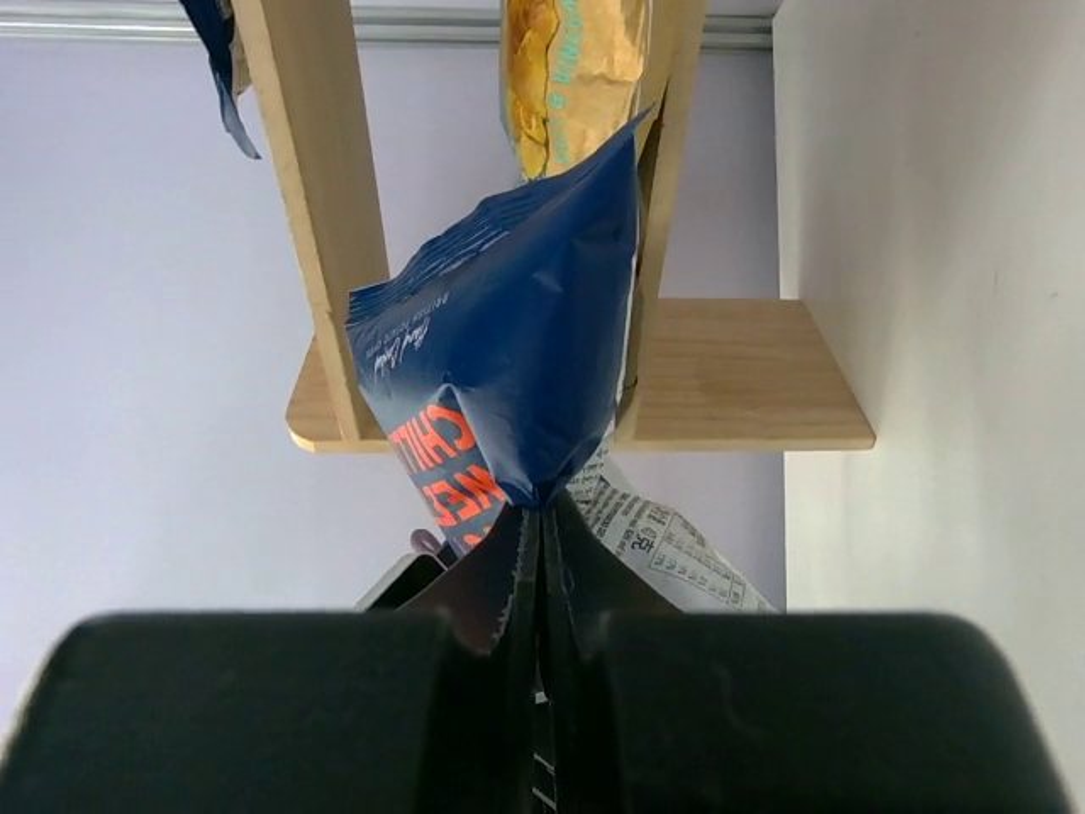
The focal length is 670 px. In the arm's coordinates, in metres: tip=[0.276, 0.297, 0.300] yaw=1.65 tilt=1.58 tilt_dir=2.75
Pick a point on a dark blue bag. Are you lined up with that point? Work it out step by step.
Dark blue bag: at (487, 348)
Spot straight below the gripper: right of the picture
Error right in the picture: about 0.036 m, ignoring height (the point only appears left of the landing spot because of the viewpoint)
Error up in the picture: about -0.003 m
Picture right, in the arm's axes = (cos(yaw), sin(yaw)) = (cos(1.65), sin(1.65)) = (-0.079, 0.997)
Picture up, in the arm's axes = (-sin(yaw), cos(yaw)) = (-0.997, -0.079)
Move = error right * picture right + error up * picture up = 0.036 * (-0.079, 0.997) + (-0.003) * (-0.997, -0.079) = (0.000, 0.036) m
Goal = tip + move = (0.276, 0.297) + (0.000, 0.036) = (0.276, 0.333) m
Distance to move = sqrt(0.000^2 + 0.036^2) = 0.036 m
Lined up (within 0.02 m)? 0.036 >= 0.02, so no
